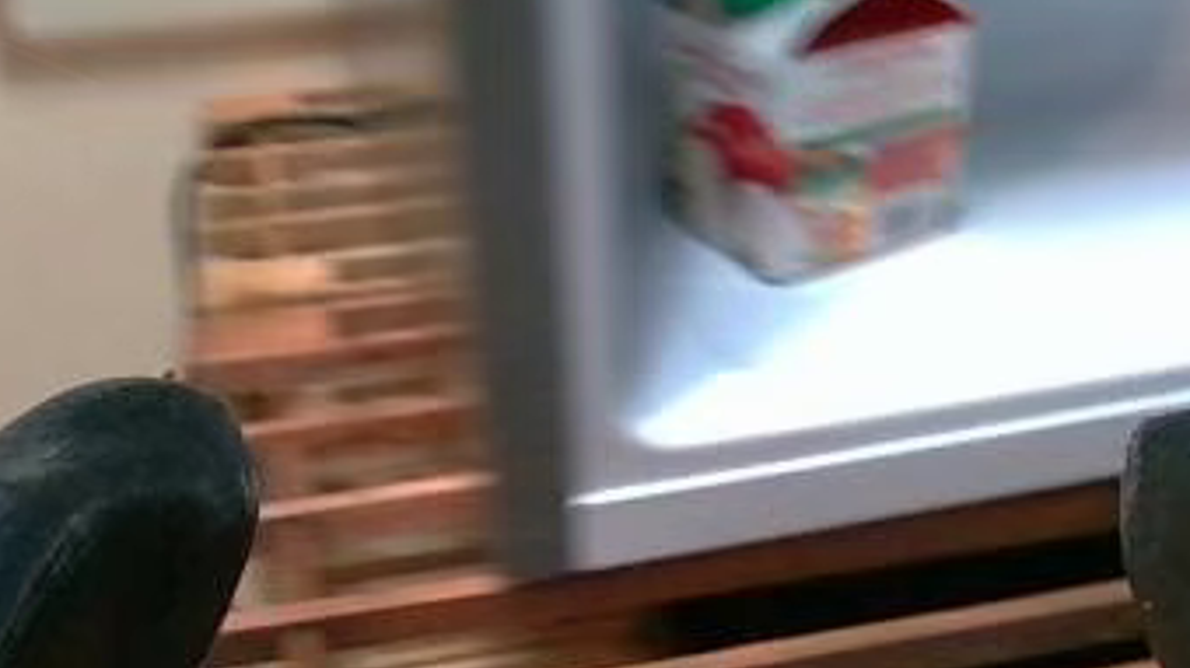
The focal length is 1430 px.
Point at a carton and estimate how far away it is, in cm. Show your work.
Location: (817, 71)
Endpoints: (670, 82), (967, 82)
Span in pixels = 967 - 670 = 297 px
True span ≈ 9.0 cm
Distance = focal length × true span / span in pixels = 1430 × 9.0 / 297 = 43.3 cm
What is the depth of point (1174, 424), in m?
0.098
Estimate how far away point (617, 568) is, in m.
0.384
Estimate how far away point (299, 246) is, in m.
0.585
